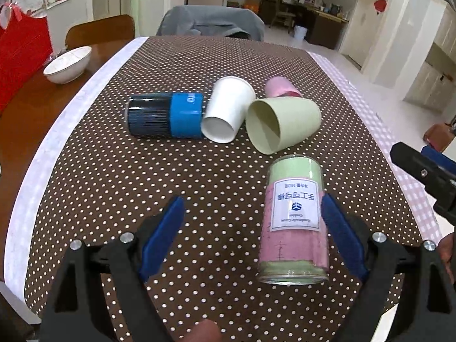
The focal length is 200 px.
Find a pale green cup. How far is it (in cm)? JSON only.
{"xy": [282, 123], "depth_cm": 24.6}
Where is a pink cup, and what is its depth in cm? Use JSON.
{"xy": [281, 87], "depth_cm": 33.9}
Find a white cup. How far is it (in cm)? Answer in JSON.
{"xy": [228, 108], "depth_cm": 26.6}
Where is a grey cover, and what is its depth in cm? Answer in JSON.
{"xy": [211, 21], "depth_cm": 79.2}
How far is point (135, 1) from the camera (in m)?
1.436
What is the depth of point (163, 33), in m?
0.767
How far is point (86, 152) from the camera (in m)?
0.230
